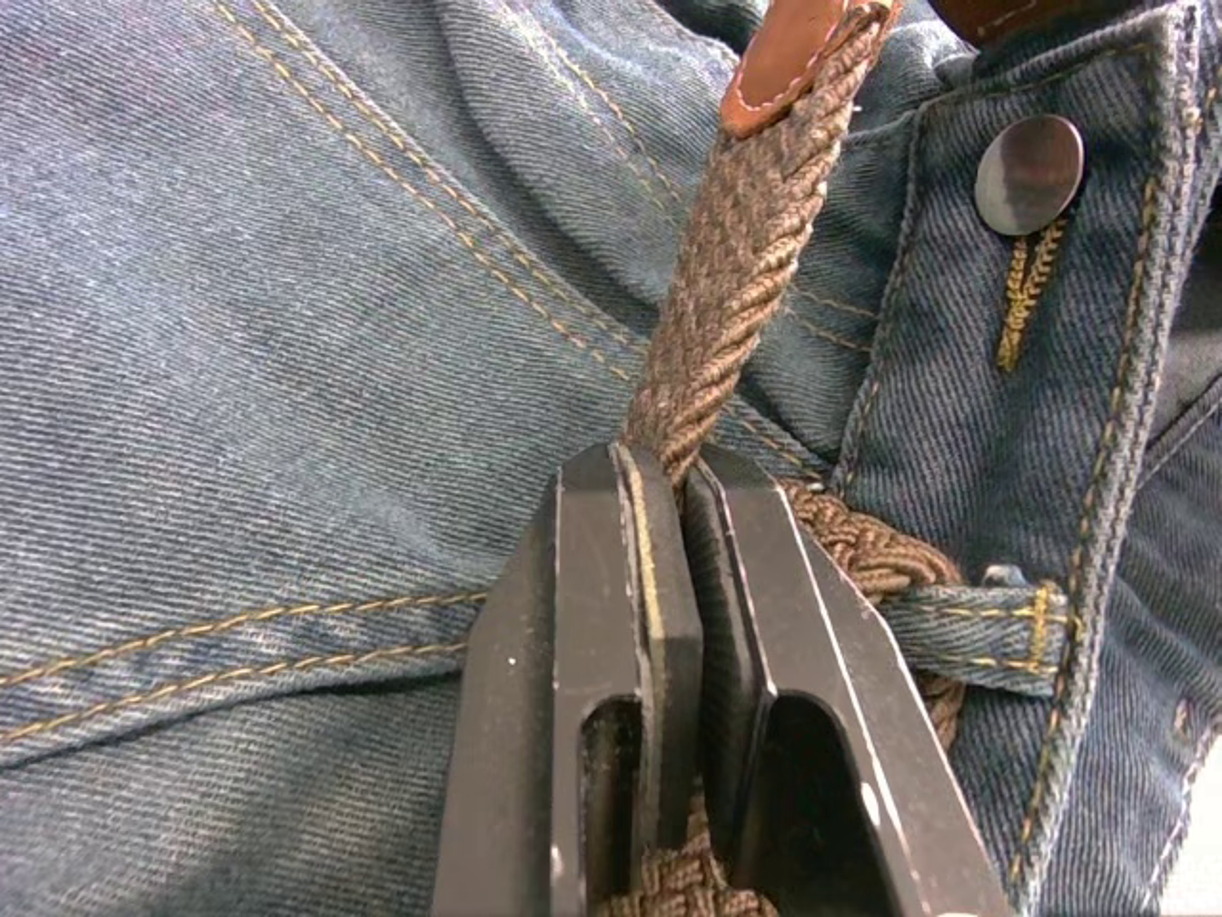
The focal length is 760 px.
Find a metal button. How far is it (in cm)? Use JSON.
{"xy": [1032, 170], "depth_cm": 10.9}
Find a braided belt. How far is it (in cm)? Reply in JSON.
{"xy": [737, 247], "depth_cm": 8.8}
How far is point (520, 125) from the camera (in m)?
0.139
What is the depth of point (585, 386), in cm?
12.4
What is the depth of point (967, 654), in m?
0.088
